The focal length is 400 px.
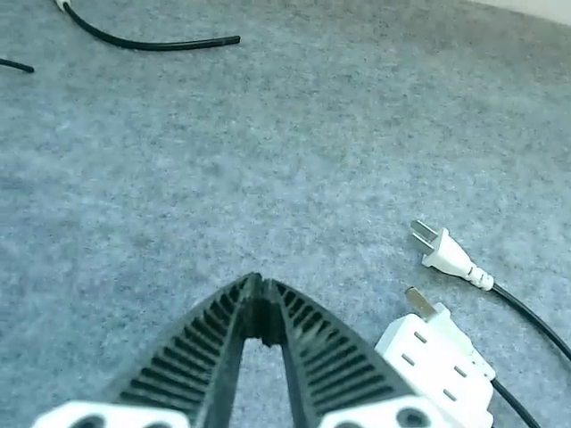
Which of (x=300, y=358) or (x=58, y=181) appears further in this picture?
(x=58, y=181)

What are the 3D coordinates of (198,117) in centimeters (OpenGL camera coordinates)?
(-6.2, 6.0, -25.1)

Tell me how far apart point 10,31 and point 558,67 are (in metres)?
0.46

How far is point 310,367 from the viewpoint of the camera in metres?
0.09

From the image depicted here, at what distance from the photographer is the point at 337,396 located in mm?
83

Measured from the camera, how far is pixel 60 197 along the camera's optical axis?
199 mm

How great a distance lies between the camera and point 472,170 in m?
0.28

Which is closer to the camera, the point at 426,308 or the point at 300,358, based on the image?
the point at 300,358

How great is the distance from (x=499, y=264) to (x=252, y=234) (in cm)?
14.8

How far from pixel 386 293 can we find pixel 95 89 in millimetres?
208

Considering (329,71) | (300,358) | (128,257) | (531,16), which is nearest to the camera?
(300,358)

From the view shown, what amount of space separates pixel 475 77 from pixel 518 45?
9.3 cm

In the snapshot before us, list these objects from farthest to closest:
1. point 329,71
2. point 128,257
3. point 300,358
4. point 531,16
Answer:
1. point 531,16
2. point 329,71
3. point 128,257
4. point 300,358

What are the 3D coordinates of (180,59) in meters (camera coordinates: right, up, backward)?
(-0.080, 0.106, -0.276)

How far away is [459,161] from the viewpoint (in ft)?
0.93

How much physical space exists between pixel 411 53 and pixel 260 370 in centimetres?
29.0

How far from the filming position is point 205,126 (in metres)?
0.25

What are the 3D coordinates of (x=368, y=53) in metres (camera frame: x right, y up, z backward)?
(0.059, 0.132, -0.331)

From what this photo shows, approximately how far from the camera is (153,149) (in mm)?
229

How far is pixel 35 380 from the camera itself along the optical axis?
0.15 meters

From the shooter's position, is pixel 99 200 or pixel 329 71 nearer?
pixel 99 200

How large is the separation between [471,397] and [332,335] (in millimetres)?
114

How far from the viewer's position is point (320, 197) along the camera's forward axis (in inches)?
9.36
